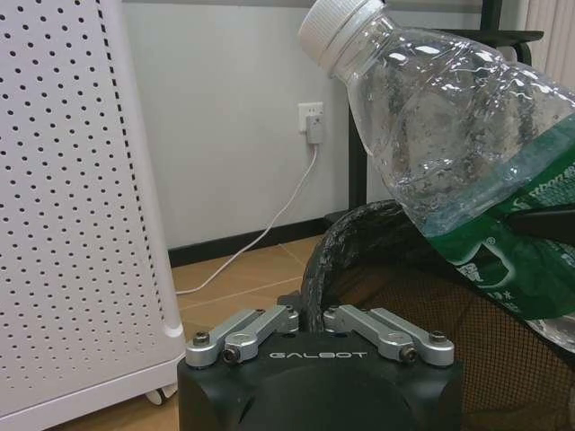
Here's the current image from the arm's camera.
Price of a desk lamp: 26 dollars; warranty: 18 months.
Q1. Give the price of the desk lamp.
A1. The desk lamp costs 26 dollars.

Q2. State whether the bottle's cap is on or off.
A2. On.

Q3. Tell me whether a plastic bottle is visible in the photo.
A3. Yes, it is.

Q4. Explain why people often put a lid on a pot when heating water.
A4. A lid traps heat and steam, so the water boils faster.

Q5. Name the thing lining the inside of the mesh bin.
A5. A black plastic bag.

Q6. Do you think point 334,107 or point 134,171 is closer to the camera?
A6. point 134,171

